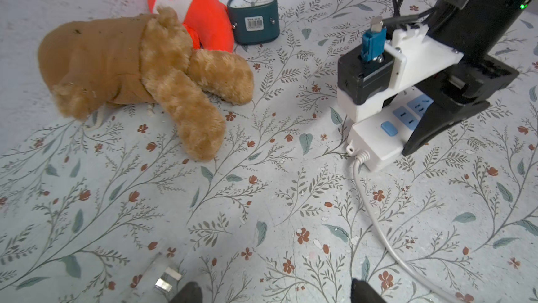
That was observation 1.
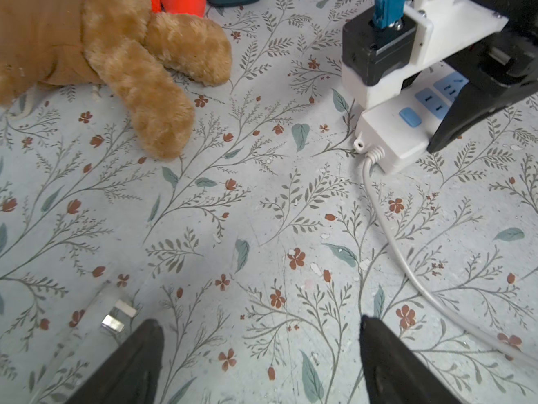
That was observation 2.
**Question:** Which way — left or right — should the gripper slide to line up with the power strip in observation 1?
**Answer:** Right.

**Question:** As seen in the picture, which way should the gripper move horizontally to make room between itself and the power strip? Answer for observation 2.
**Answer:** Left.

